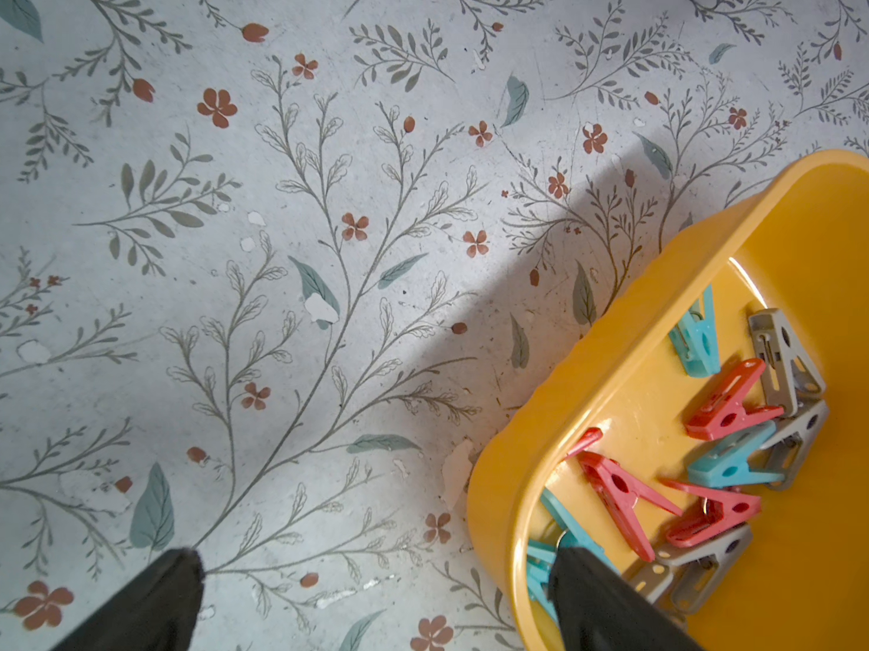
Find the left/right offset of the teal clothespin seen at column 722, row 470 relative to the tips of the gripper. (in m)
Roughly 0.169 m to the right.

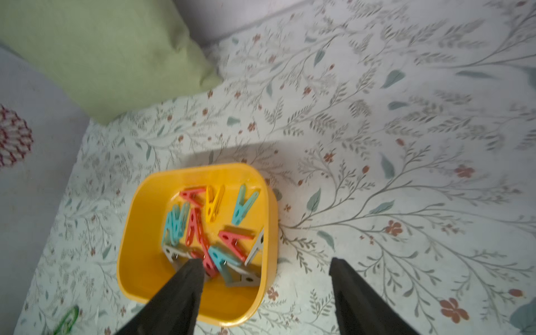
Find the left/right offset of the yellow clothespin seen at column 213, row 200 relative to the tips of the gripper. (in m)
Roughly 0.092 m to the left.

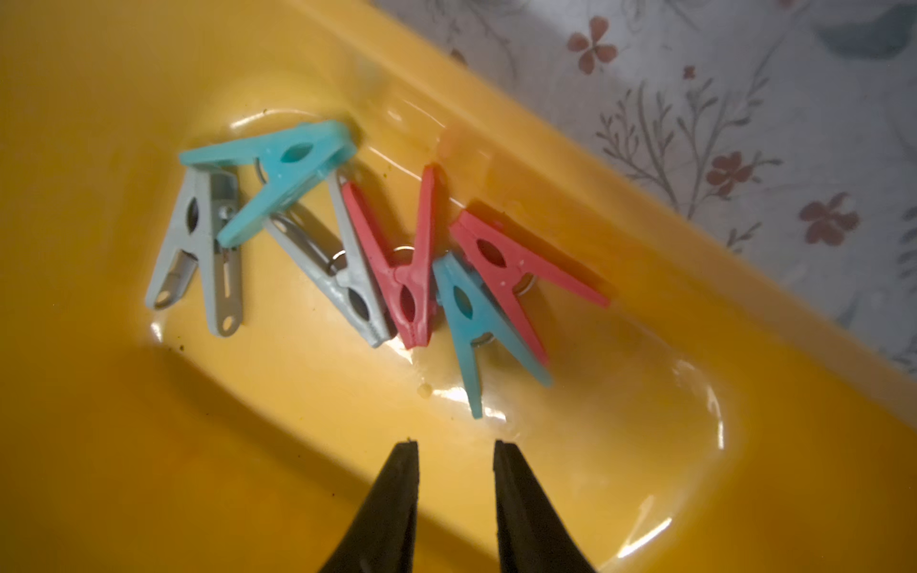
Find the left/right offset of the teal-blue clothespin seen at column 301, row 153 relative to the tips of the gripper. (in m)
Roughly 0.050 m to the left.

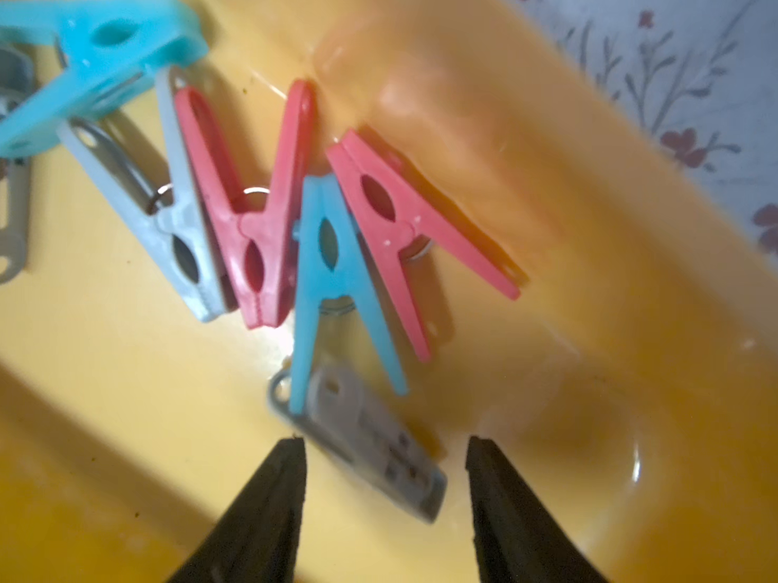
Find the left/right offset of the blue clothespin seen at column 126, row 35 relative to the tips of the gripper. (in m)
Roughly 0.059 m to the left.

